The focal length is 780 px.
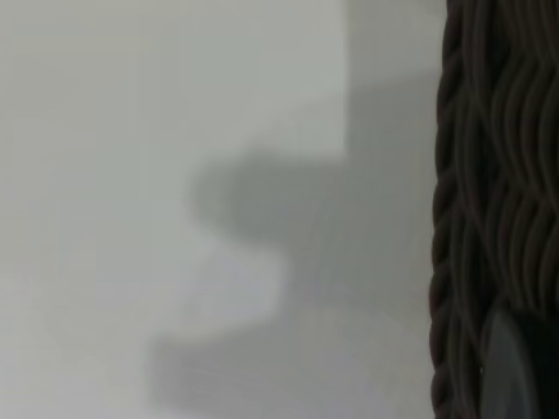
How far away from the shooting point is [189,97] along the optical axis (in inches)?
12.29

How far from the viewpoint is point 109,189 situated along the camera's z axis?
31.5 cm

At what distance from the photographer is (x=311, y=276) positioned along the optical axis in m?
0.305

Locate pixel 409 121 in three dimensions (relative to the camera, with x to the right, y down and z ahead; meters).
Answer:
(0.050, -0.034, 0.304)

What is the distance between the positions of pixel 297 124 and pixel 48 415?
152 mm

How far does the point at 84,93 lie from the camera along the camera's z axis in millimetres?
315

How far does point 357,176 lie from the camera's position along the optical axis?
30.4 cm

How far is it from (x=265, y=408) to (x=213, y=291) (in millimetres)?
49

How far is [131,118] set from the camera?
1.030 feet

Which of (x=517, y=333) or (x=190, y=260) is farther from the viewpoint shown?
(x=190, y=260)

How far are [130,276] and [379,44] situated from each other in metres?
0.135

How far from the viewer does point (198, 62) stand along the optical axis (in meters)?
0.312

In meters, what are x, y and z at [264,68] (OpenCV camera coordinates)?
(-0.006, -0.056, 0.310)

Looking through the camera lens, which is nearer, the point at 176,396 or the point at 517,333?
the point at 517,333

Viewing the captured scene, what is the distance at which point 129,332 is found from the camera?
0.313 meters

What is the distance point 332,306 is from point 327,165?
0.055 metres

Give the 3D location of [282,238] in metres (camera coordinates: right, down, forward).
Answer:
(0.001, 0.011, 0.307)

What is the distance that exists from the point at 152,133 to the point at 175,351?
0.286ft

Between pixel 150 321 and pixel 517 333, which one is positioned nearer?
pixel 517 333

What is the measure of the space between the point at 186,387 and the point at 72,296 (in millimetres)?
58

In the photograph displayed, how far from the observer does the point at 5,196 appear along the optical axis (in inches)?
12.51
